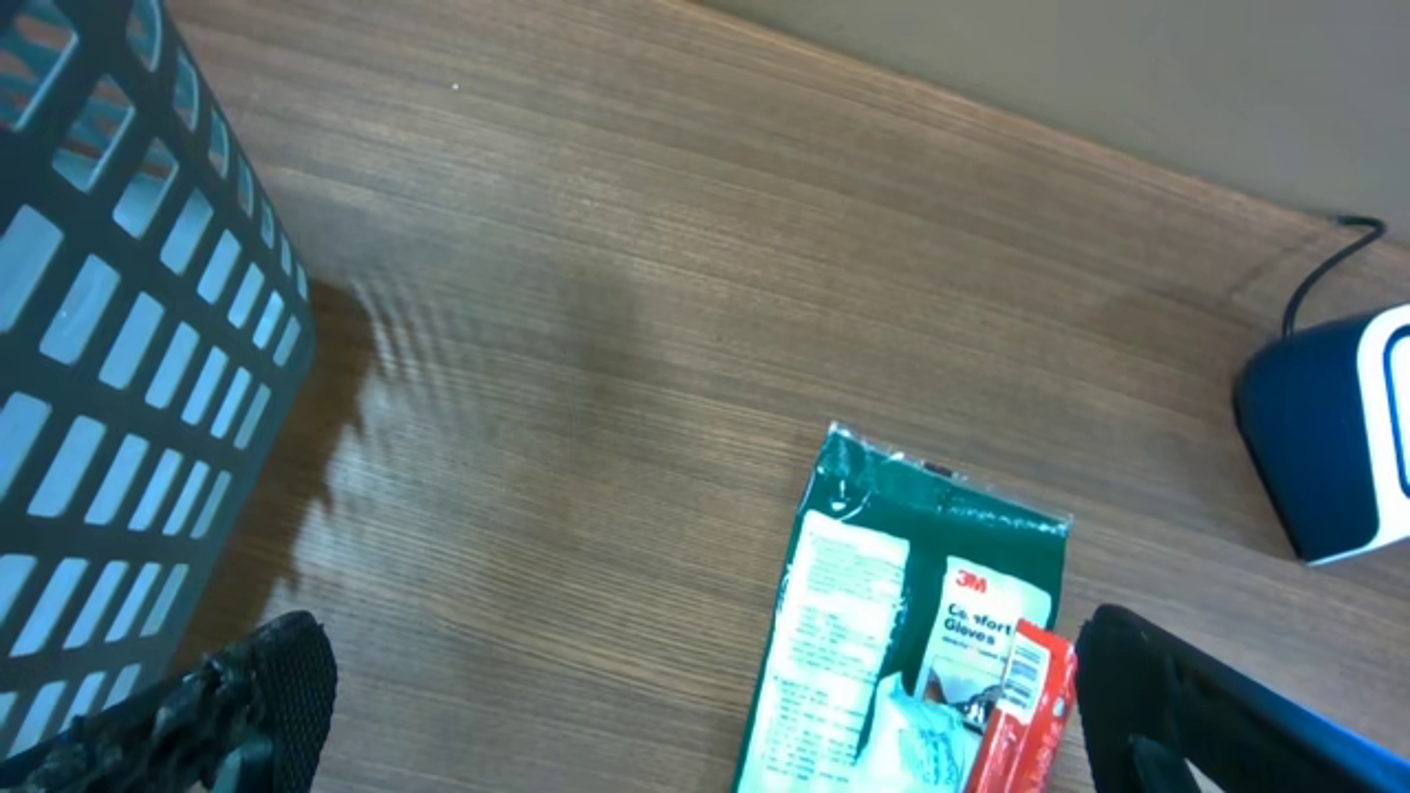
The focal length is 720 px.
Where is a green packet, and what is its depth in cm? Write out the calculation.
Pixel: (922, 562)
Endpoints: (777, 606), (1006, 660)
Apparent span = √((1006 - 777)² + (660 - 606)²) = 235 px
Actual span ≈ 11.2 cm
Distance = focal length · actual span / apparent span = 720 · 11.2 / 235 = 34.3 cm
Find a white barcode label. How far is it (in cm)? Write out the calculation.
Pixel: (1025, 675)
Endpoints: (1016, 714), (1034, 644)
Apparent span = √((1034 - 1016)² + (714 - 644)²) = 72 px
Actual span ≈ 3.3 cm
Distance = focal length · actual span / apparent span = 720 · 3.3 / 72 = 33.0 cm
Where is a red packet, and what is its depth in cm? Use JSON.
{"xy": [1025, 723], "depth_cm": 32.8}
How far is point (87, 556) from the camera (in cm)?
20.2
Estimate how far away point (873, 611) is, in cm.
33.2
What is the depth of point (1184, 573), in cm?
37.4
